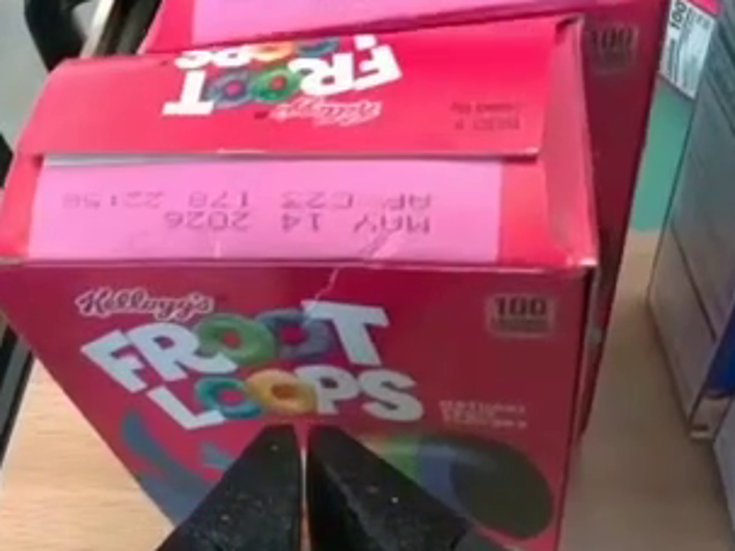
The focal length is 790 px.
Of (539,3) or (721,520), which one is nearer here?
(539,3)

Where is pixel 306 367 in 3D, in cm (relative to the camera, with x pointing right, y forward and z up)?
(-0.8, 9.6, -1.1)

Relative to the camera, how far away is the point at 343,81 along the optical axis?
0.091 m

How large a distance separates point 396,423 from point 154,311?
0.115ft

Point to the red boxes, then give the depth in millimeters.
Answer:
(302, 292), 85 millimeters

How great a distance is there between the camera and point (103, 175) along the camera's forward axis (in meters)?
0.089

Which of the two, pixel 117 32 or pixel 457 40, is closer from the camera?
pixel 457 40

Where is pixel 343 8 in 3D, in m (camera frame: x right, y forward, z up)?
(-0.004, 0.105, 0.034)

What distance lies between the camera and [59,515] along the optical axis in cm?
20.0

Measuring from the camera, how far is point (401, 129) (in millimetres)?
87

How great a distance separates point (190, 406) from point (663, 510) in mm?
125

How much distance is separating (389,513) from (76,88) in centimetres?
6.3

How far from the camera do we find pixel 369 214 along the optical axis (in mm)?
83

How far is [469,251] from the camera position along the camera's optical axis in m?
0.081

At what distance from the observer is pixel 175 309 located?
90 millimetres

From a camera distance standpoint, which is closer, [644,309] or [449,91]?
[449,91]

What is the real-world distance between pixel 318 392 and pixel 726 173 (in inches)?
3.94

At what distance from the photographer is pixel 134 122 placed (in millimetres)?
92
